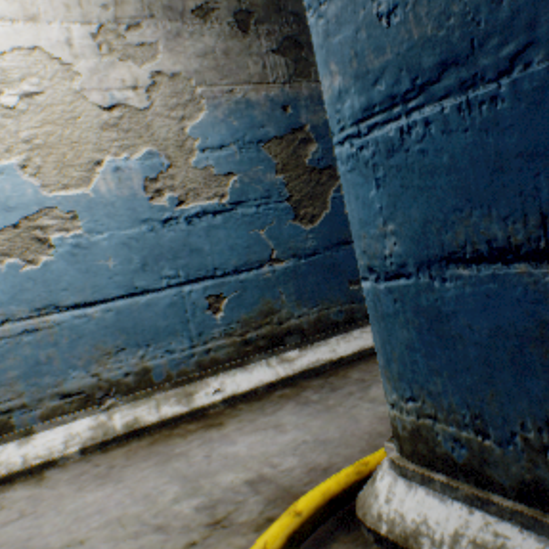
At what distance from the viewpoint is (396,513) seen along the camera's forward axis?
4.70ft

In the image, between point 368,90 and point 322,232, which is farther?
point 322,232

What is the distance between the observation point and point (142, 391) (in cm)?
313

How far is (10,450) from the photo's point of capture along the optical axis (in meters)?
2.90

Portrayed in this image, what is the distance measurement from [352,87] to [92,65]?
2099 mm

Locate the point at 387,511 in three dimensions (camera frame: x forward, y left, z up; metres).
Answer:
(1.46, -0.27, -0.55)

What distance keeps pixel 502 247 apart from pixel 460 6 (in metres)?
0.42

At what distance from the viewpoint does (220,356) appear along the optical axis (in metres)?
3.28

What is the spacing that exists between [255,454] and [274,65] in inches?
83.1

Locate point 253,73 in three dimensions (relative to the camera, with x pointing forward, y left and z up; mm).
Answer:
(3375, 98, 1116)

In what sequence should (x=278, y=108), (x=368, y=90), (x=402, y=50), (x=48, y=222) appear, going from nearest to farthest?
(x=402, y=50) < (x=368, y=90) < (x=48, y=222) < (x=278, y=108)

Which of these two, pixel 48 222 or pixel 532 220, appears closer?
pixel 532 220

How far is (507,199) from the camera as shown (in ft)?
3.19

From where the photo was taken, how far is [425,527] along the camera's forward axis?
1332 millimetres

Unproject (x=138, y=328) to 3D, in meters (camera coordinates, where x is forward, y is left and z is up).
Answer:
(3.13, 0.60, -0.23)

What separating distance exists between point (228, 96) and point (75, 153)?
0.81m

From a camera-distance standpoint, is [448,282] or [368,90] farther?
[368,90]

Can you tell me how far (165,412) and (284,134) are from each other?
1546 millimetres

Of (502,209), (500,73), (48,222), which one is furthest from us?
(48,222)

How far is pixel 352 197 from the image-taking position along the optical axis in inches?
56.6

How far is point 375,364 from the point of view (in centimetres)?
321

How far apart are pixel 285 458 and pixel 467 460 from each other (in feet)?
3.48

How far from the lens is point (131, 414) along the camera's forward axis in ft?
10.1
